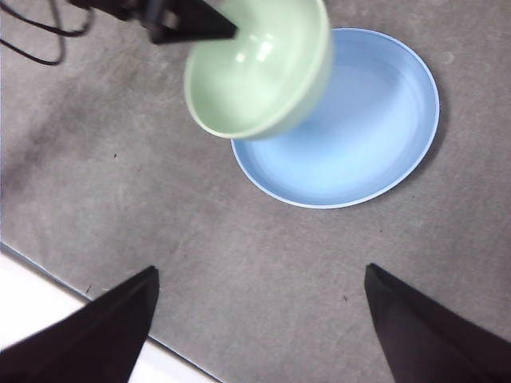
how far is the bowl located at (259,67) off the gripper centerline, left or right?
Estimate: 0.2 centimetres left.
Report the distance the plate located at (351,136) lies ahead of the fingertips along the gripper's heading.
25.2 centimetres along the approach axis.
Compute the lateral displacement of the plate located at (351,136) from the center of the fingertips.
My estimate is 9.0 centimetres right.
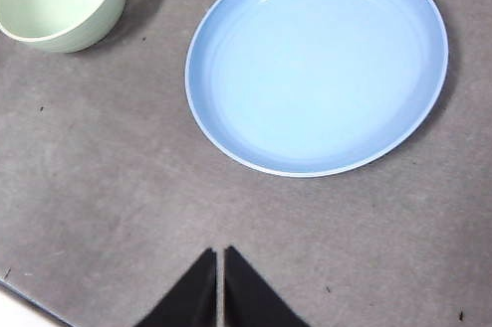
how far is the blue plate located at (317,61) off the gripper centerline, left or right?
Estimate: 8.2 centimetres right.
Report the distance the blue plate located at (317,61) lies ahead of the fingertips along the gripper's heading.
27.2 centimetres along the approach axis.
